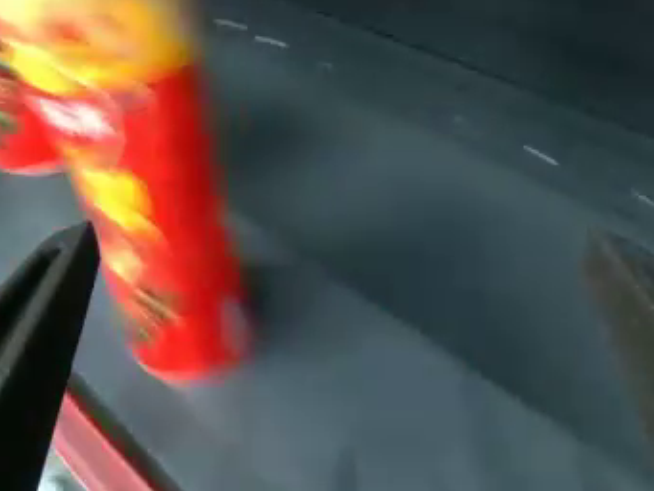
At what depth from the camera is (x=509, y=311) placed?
345mm

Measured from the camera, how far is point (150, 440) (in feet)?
0.984

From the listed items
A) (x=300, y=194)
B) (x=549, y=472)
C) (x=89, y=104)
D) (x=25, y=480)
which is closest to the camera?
(x=25, y=480)

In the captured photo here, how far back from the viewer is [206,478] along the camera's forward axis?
0.285m

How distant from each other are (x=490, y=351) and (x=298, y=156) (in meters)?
0.200

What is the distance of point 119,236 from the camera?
10.08 inches

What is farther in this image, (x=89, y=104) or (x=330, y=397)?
(x=330, y=397)

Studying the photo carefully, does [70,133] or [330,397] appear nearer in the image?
[70,133]

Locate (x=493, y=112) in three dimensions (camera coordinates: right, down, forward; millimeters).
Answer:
(118, -95, 455)

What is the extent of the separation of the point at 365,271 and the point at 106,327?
152 mm

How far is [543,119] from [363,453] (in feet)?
0.879

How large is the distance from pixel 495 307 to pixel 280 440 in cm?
13.8

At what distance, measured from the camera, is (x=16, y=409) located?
83 millimetres

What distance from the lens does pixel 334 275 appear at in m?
0.369

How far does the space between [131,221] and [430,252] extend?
0.192m

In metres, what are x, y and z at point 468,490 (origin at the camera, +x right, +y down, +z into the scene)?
(0.062, 0.108, 0.276)

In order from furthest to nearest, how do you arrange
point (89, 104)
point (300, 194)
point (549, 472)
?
point (300, 194) → point (549, 472) → point (89, 104)

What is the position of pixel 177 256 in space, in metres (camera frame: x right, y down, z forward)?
(-0.064, 0.005, 0.264)

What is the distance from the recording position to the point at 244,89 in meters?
0.513

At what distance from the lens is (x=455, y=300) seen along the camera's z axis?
1.156 feet

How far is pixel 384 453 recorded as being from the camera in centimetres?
28.9

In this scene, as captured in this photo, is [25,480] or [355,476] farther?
[355,476]

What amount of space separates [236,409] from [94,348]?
0.301 feet
